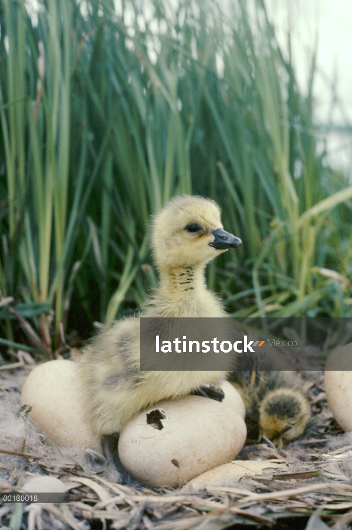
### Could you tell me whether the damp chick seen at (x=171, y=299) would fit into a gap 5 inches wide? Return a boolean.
True

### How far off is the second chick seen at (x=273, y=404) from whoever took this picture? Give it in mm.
440 millimetres

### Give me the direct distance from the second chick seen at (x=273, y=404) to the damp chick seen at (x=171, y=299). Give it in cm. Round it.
11 centimetres

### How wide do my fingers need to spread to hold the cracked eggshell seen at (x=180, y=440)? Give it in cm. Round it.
5 centimetres

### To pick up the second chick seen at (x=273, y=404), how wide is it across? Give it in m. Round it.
0.06 metres

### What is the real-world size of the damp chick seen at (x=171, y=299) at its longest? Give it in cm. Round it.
17 centimetres

